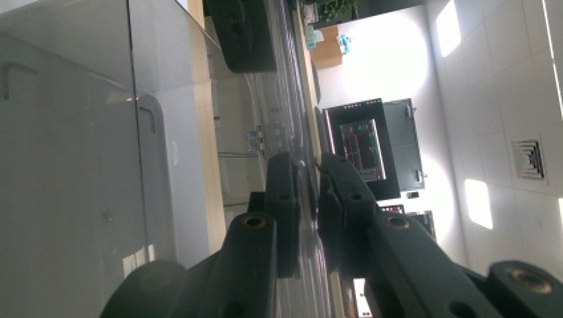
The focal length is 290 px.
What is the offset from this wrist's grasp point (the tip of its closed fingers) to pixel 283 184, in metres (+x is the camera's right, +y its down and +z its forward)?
(-0.008, 0.001, -0.029)

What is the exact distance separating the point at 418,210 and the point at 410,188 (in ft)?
0.995

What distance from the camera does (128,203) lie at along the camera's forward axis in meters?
0.235

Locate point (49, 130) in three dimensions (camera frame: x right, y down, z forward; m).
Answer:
(-0.145, -0.018, 0.180)

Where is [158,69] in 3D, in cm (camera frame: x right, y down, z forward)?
(-10.4, -7.6, 24.4)

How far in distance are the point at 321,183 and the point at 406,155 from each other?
4.082 meters

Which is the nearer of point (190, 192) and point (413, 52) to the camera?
point (190, 192)

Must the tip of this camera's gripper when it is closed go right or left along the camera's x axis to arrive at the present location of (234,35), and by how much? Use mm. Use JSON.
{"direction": "left", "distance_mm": 24}

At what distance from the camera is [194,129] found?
1.179ft

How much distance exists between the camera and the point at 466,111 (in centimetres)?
330.2

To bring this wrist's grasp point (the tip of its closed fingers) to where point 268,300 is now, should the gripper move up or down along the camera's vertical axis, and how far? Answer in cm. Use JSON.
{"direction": "down", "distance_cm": 1.7}

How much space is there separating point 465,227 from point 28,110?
14.627 feet

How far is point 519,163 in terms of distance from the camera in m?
2.628

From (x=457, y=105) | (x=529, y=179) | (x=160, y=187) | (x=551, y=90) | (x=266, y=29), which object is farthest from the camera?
(x=457, y=105)

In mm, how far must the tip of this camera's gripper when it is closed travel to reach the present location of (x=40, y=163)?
163

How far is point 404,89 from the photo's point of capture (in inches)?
150.32

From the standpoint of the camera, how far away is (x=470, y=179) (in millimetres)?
3428

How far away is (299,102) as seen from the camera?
96 millimetres

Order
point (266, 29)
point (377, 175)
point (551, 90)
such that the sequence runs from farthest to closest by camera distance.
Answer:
1. point (551, 90)
2. point (377, 175)
3. point (266, 29)

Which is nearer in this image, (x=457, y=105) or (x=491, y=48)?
(x=491, y=48)

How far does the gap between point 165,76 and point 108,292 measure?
17.9cm

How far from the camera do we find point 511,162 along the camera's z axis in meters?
2.724

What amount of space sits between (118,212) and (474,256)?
4.397m

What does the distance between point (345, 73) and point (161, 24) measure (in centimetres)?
398.7

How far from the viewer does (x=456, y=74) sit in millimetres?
3400

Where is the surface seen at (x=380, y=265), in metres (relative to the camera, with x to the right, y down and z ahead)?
(0.022, 0.024, 0.064)

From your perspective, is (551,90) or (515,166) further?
(515,166)
